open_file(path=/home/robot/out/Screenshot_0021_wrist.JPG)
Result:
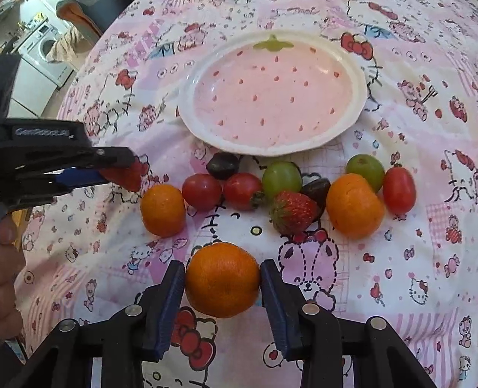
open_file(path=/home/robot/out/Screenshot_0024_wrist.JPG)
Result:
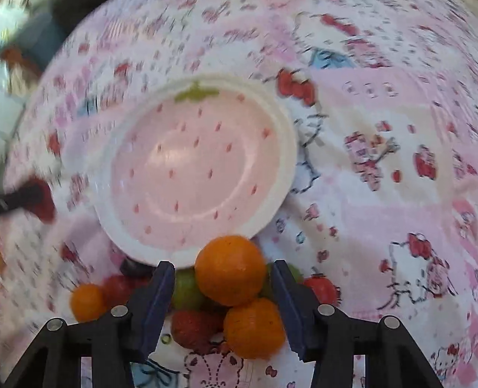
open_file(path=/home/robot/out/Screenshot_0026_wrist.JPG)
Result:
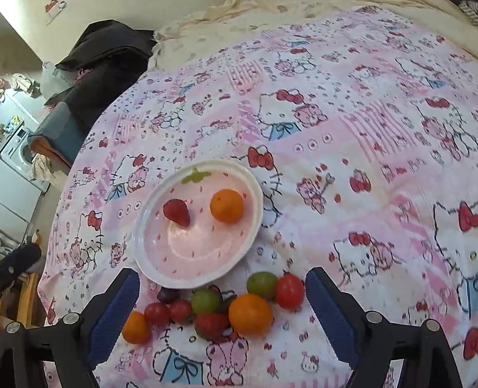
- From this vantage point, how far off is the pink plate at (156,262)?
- ~0.295 meters
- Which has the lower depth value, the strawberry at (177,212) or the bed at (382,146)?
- The bed
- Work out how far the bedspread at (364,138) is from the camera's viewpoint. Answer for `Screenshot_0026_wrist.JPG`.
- ~0.269 meters
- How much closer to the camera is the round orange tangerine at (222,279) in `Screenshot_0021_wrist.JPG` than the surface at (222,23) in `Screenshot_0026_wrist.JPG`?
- 0.860 meters
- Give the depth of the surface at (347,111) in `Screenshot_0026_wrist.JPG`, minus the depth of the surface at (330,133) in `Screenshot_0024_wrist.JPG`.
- 0.124 meters
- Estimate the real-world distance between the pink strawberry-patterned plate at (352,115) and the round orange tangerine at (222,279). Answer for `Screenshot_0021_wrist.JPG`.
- ~0.170 meters
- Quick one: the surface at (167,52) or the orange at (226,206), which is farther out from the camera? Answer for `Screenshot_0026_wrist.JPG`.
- The surface at (167,52)
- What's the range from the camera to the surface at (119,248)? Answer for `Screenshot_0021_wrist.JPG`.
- ~0.197 meters
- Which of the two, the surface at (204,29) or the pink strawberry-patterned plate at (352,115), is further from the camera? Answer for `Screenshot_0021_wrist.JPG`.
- The surface at (204,29)
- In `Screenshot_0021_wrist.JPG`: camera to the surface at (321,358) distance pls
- ~0.052 meters
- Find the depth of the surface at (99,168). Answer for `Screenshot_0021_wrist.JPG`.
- ~0.157 meters
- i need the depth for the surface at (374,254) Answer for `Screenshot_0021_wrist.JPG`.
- ~0.138 meters
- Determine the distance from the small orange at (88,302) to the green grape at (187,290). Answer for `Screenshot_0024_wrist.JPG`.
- ~0.093 meters
